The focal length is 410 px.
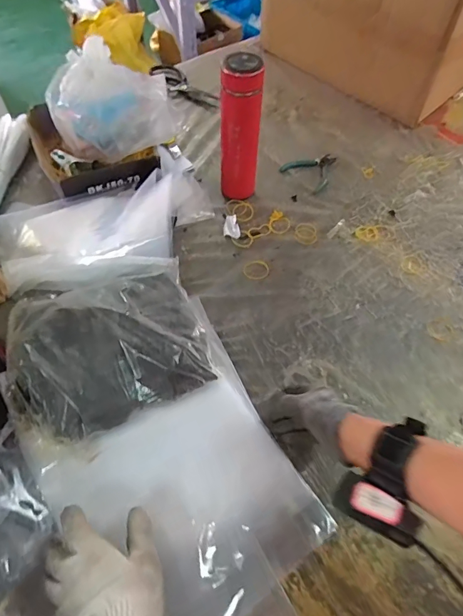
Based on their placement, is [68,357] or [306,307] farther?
[306,307]

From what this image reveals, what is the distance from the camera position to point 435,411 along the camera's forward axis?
547 mm

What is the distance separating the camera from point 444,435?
0.53 m

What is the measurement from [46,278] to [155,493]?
0.35 meters

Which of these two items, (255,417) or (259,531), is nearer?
(259,531)

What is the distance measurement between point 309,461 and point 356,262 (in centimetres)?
34.4

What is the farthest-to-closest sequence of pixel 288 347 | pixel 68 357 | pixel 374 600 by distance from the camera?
pixel 288 347 → pixel 68 357 → pixel 374 600

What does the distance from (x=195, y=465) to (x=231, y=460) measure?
45mm

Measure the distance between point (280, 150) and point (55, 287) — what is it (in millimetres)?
541

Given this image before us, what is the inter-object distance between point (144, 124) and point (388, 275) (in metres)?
0.49

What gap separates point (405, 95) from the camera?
0.89 m

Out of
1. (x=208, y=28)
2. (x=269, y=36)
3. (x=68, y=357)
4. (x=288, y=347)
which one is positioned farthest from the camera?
(x=208, y=28)

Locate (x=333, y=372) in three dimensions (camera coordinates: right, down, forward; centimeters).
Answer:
(14.4, 9.2, 57.5)

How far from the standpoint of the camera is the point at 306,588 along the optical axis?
0.44 m

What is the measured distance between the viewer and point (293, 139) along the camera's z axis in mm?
888

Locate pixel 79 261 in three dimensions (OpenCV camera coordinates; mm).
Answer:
(-233, -71, 620)

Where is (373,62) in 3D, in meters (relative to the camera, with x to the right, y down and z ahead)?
(0.312, -0.542, 0.894)

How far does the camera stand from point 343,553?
1.488 ft

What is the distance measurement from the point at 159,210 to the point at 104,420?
0.34 metres

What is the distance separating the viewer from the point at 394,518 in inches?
13.33

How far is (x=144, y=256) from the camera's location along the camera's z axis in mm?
640

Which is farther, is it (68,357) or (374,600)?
(68,357)

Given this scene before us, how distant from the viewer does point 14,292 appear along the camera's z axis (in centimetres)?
62.9
